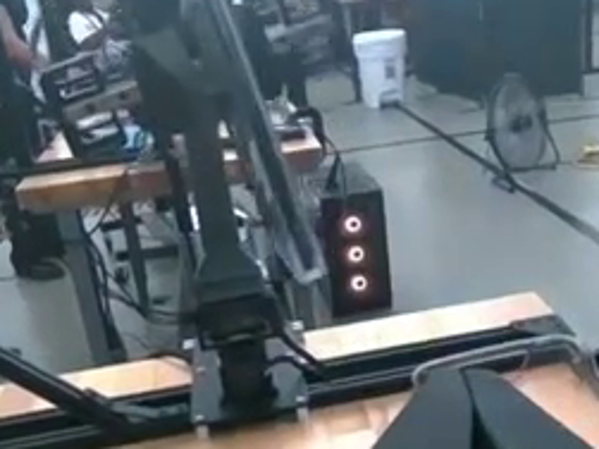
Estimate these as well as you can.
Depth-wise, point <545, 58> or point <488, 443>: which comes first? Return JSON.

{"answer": "point <488, 443>"}

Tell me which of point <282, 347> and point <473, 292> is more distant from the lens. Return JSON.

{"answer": "point <473, 292>"}

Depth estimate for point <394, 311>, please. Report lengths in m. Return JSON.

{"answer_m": 3.08}

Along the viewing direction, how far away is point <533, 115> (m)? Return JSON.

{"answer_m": 4.60}

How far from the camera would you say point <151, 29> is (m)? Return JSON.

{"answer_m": 0.51}

